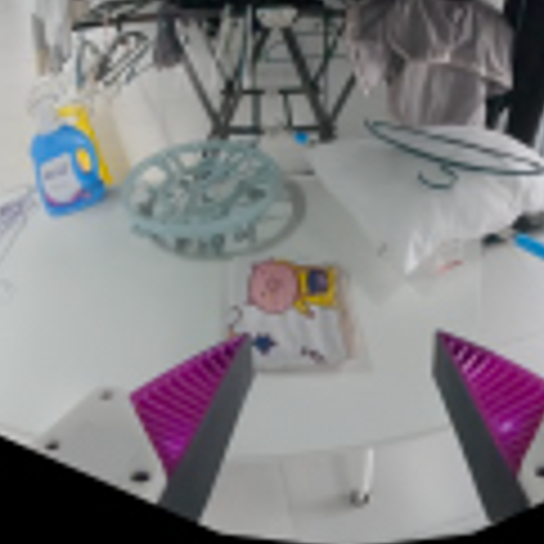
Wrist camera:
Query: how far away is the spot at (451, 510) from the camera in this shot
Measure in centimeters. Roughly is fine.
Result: 97
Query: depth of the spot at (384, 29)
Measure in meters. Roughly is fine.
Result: 1.00
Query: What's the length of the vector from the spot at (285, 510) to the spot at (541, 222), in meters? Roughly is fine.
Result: 1.97
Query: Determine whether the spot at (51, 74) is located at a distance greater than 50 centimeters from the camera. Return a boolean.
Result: True
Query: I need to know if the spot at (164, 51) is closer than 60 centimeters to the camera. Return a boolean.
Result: False
